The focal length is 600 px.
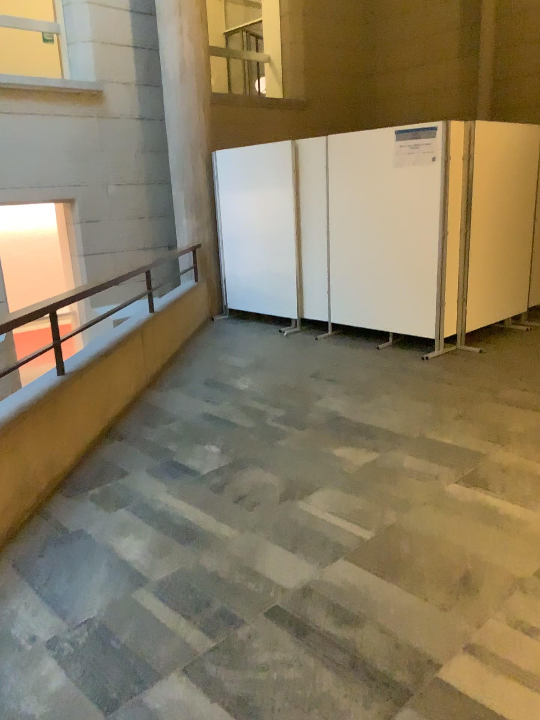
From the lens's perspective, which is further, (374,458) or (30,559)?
(374,458)

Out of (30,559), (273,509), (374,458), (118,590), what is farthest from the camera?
(374,458)

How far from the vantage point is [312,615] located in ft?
6.92

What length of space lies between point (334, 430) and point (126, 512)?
1.42m

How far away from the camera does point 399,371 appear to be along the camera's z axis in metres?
4.82

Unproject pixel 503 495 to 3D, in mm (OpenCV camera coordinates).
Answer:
(1120, 682, 2852)

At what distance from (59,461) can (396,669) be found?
2.06 meters

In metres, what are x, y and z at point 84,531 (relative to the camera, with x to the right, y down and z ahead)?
(-0.84, 0.82, 2.71)

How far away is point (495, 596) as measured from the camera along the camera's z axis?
2.15 meters

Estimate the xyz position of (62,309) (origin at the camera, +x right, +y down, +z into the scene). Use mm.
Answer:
(-1215, -251, 3506)

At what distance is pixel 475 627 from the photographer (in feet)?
6.59

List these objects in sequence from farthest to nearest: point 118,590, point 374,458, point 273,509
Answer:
point 374,458 > point 273,509 > point 118,590

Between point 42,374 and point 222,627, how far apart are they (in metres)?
1.77

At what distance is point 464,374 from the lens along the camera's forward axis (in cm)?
469

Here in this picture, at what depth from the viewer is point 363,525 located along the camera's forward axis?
2660 millimetres

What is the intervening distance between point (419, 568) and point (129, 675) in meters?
1.14

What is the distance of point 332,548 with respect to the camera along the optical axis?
2.51 metres

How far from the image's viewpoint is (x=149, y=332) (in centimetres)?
496

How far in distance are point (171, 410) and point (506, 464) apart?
221 centimetres

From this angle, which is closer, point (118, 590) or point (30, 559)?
point (118, 590)

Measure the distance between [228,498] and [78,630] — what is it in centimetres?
103

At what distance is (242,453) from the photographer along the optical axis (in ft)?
11.4
